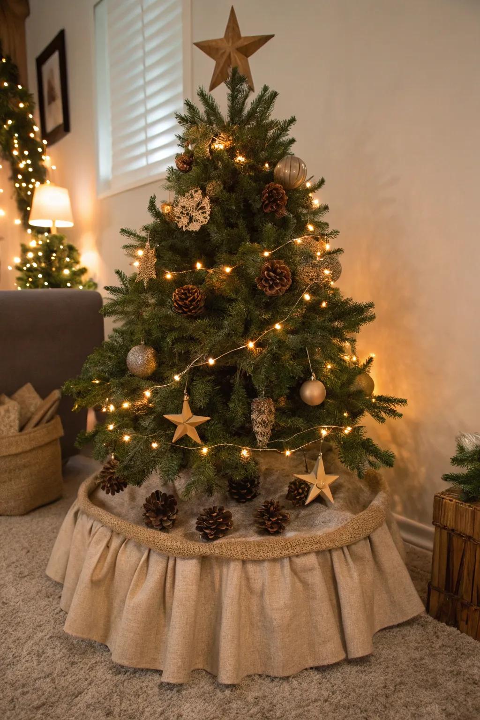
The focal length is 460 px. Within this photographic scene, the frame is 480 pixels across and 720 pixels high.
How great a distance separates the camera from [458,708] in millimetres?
888

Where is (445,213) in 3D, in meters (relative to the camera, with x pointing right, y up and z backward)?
(0.60, 0.43, -1.35)

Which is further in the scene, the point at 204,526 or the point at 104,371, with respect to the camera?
the point at 104,371

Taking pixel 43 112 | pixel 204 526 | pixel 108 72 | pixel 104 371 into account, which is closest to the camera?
pixel 204 526

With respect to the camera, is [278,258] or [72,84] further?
[72,84]

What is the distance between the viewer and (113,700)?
91 cm

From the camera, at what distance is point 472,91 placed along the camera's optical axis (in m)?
1.25

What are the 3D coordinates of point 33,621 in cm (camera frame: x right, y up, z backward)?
(-51, -65, -113)

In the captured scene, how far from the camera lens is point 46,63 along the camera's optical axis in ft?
10.8

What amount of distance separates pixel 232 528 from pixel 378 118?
1335 millimetres

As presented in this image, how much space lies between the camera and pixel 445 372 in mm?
1401

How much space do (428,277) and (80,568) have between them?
1.28 m

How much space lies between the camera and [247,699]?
3.01 ft

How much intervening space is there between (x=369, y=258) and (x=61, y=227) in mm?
2423

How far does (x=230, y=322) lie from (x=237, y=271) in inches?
5.5

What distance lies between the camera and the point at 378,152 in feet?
4.92

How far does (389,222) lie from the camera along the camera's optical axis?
1.50 meters

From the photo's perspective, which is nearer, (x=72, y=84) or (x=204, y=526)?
(x=204, y=526)

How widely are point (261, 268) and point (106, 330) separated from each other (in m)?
1.87

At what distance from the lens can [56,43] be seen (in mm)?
3123

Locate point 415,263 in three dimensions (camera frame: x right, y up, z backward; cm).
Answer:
(55, 30, -144)

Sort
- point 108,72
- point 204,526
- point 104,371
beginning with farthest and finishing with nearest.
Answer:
point 108,72 → point 104,371 → point 204,526

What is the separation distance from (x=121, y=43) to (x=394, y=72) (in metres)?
1.92
